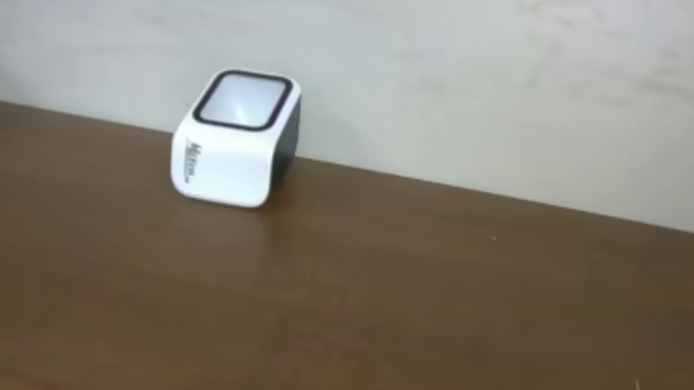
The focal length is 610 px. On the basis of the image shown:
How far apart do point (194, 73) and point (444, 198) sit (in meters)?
0.296

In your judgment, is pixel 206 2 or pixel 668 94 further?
pixel 206 2

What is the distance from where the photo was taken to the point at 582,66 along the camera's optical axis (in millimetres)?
556

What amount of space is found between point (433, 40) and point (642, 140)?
0.222m

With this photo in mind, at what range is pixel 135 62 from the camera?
0.678 metres

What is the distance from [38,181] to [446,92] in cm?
38.4

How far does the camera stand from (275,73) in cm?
64.1

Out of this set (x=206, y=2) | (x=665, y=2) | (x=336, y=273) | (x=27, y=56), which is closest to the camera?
(x=336, y=273)

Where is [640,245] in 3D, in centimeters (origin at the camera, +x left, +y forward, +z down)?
(-27.4, 54.4, 4.7)

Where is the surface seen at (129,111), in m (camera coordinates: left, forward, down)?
(0.241, 0.703, -0.092)

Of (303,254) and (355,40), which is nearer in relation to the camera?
(303,254)

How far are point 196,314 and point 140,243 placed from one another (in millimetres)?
105

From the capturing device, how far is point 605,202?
0.597 metres

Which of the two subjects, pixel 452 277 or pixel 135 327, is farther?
pixel 452 277

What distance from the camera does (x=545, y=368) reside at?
375 millimetres

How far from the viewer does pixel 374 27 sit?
1.953 ft

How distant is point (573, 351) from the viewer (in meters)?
0.394

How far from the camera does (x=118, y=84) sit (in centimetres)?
69.4

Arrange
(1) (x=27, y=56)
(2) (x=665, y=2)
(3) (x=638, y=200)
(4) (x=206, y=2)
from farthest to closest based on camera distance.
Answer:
(1) (x=27, y=56) > (4) (x=206, y=2) > (3) (x=638, y=200) > (2) (x=665, y=2)

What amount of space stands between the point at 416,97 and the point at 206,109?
0.666 ft

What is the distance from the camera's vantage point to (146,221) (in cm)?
50.9

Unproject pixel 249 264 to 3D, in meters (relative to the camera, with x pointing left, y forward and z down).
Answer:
(0.073, 0.461, 0.053)

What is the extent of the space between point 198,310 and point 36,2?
0.456 metres
